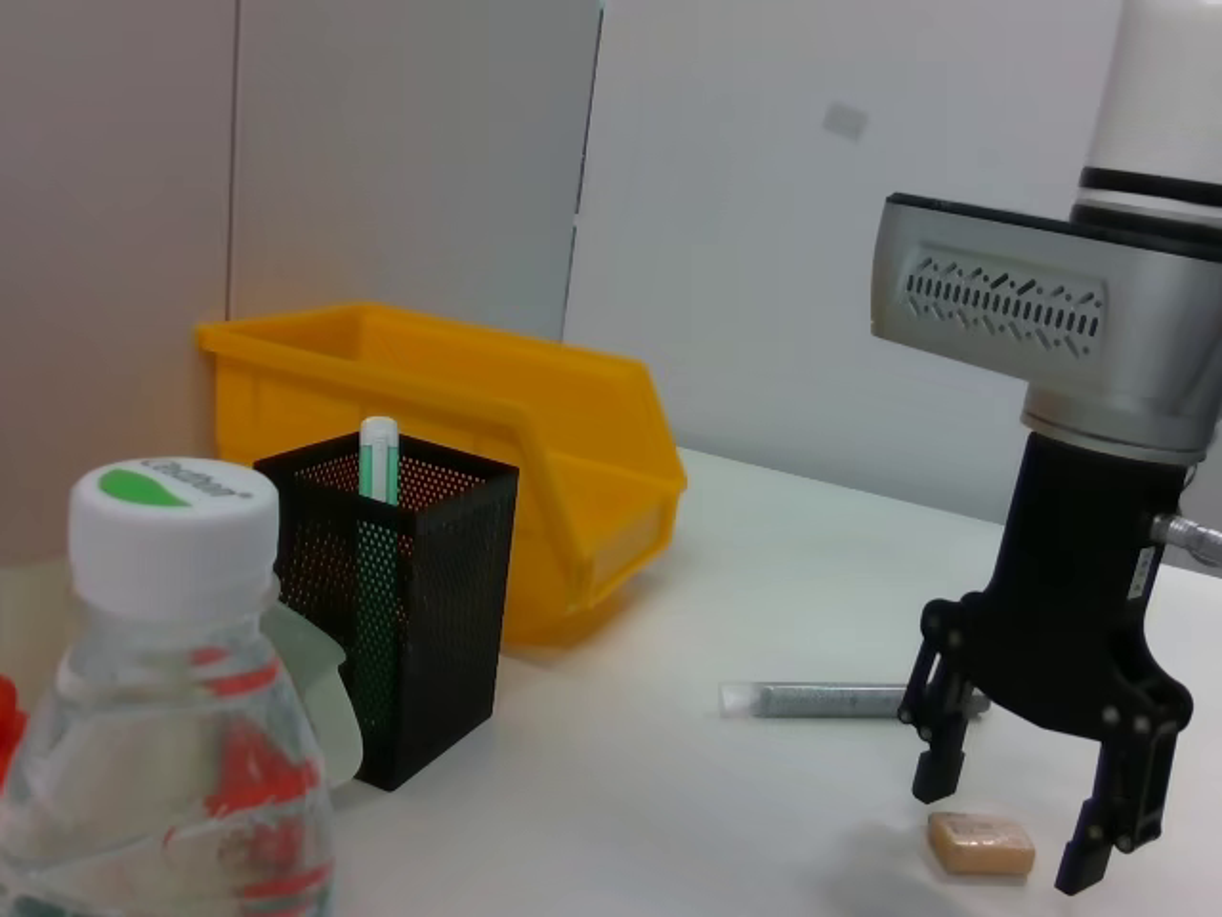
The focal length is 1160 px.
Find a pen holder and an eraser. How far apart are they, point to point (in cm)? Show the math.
Pen holder: pixel (392, 602), depth ≈ 40.2 cm
Eraser: pixel (982, 849), depth ≈ 41.8 cm
Difference in the image plane ≈ 22.6 cm
Depth difference = 41.8 - 40.2 = 1.6 cm
Distance = √(difference in the image plane² + depth difference²) = √(22.6² + 1.6²) = 22.7 cm
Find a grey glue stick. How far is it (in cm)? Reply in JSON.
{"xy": [841, 700], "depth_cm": 51.8}
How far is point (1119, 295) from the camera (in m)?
0.300
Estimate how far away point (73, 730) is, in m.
0.191
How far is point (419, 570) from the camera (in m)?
0.399
